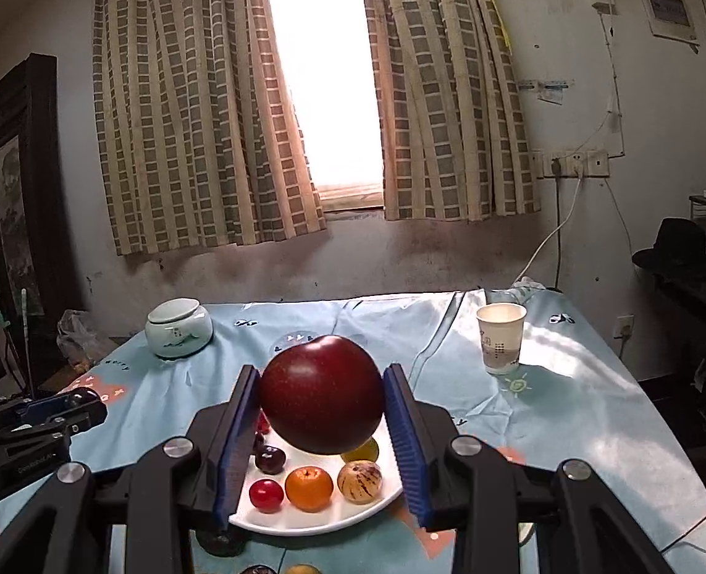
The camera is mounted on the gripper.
What depth does the camera see the point at (250, 105) at, in inches? Tell me briefly.
That's 42.0 in.

In this picture, how far from the camera is the point at (458, 231), in inches? Tell me briefly.
Close to 46.8 in.

what is distance of the point at (162, 534) to the camera
(in inches) Tell me briefly.
Roughly 1.8 in from the viewpoint.

i need the depth for the point at (619, 123)
(in inches) Tell me briefly.
Depth: 38.0 in.

